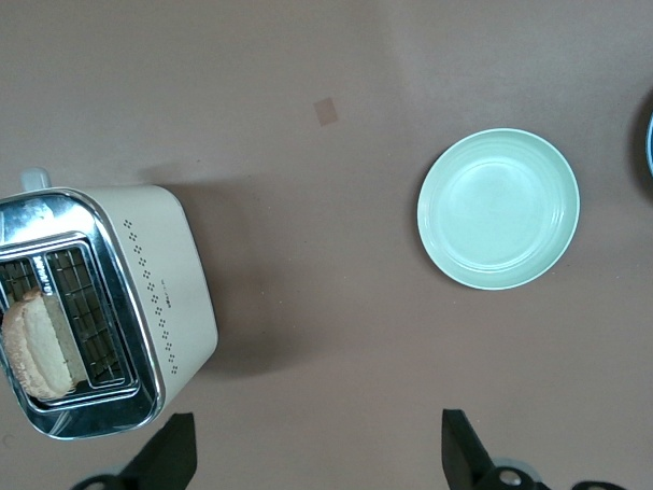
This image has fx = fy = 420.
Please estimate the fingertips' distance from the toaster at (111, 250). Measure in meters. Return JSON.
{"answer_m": 0.310}
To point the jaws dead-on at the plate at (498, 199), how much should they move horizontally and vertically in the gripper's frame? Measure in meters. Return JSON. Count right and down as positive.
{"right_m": 0.201, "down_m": -0.110}
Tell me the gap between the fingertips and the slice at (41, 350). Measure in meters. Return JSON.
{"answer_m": 0.342}
